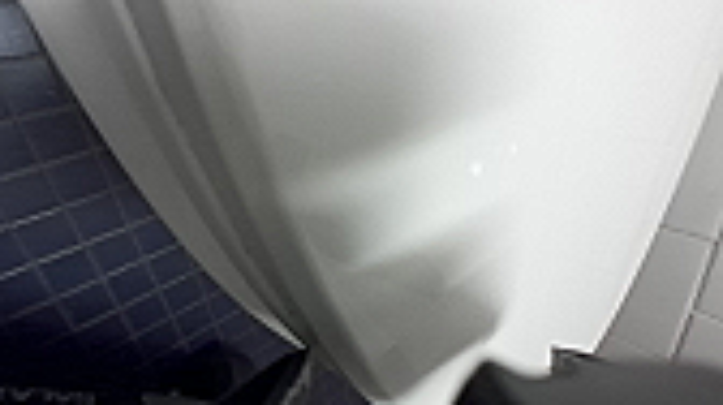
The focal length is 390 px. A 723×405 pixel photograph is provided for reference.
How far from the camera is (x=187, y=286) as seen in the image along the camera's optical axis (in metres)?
0.583

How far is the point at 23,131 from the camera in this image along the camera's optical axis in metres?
0.413

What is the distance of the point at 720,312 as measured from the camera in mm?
370

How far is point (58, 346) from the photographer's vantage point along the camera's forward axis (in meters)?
0.488

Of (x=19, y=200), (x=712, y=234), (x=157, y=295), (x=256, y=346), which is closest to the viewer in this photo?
(x=712, y=234)

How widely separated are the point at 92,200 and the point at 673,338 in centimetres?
68.4

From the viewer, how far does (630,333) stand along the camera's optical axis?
0.447m

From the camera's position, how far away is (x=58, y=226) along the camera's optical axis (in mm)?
456

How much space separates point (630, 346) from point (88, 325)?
2.230ft

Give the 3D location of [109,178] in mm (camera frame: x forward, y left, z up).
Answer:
(478, 307, 43)

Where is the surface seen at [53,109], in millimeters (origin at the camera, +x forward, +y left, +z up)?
(425, 336, 115)

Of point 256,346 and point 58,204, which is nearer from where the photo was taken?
point 58,204

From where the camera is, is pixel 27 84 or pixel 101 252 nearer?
pixel 27 84

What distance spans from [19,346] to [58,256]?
11.8 cm

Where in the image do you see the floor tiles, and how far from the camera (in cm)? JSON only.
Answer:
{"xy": [75, 247], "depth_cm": 47.3}

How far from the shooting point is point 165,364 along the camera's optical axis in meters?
0.593

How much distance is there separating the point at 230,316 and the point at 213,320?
29mm

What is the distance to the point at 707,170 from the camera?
1.105 ft
